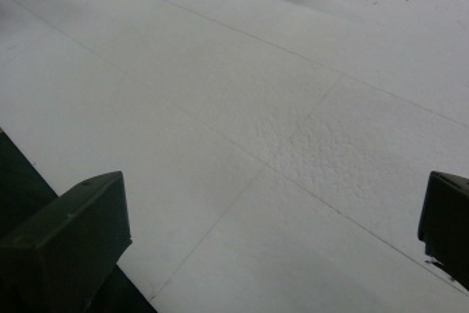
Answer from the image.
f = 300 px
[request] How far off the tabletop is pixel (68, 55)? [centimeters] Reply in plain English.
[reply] Its height is 0.0 centimetres.
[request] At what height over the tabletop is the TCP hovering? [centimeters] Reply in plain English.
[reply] I'd estimate 7.4 centimetres.
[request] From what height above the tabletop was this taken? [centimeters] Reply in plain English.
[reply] The camera is at 17.6 centimetres.
